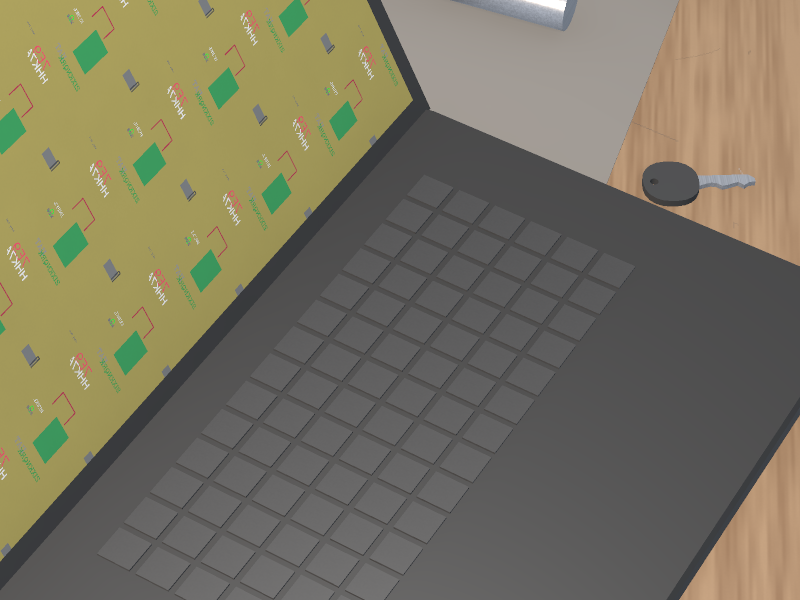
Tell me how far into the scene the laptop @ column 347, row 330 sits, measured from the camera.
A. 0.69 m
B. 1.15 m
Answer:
B
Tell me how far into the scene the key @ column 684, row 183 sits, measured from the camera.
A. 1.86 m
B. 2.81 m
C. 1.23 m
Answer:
C
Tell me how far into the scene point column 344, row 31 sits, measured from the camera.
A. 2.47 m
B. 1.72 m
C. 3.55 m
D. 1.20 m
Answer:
D
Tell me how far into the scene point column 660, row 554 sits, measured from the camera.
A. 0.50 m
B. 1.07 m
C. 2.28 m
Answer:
B
